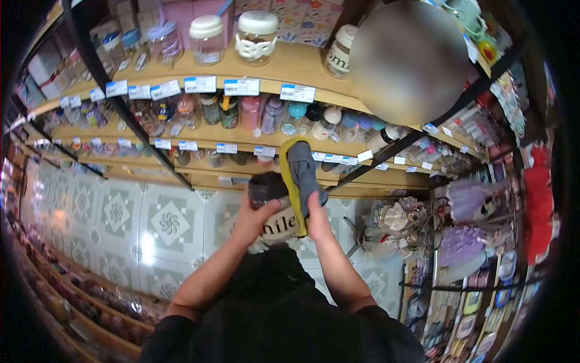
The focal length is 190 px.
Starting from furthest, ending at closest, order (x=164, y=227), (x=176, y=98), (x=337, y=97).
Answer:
(x=164, y=227), (x=176, y=98), (x=337, y=97)

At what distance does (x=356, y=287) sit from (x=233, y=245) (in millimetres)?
279

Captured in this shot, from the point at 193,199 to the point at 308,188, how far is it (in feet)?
4.064

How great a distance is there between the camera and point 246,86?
1.222 ft

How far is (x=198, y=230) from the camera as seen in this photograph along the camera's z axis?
1.212 metres

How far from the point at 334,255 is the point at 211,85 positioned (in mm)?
446

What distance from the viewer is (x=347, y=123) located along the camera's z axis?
24.87 inches

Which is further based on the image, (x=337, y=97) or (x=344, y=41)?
(x=337, y=97)

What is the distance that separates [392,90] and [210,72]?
20.17 inches

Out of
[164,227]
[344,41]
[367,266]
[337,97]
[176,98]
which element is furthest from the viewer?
[367,266]

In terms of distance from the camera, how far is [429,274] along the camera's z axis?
1.063 m

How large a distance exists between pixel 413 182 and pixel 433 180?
8.79 inches

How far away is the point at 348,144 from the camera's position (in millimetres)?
739

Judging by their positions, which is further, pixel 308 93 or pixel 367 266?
pixel 367 266

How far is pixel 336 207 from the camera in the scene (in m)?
1.477

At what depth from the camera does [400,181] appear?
1248 millimetres

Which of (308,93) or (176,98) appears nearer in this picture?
(308,93)

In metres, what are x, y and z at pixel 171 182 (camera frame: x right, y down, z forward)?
(-0.877, 0.091, 1.268)

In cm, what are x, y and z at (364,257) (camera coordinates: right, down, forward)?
(64.8, 68.5, 126.4)

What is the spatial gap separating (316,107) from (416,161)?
652 millimetres

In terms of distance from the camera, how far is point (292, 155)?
11.17 inches

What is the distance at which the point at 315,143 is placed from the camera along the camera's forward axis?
725mm

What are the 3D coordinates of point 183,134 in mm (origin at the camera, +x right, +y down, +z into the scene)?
(-376, -139, 615)
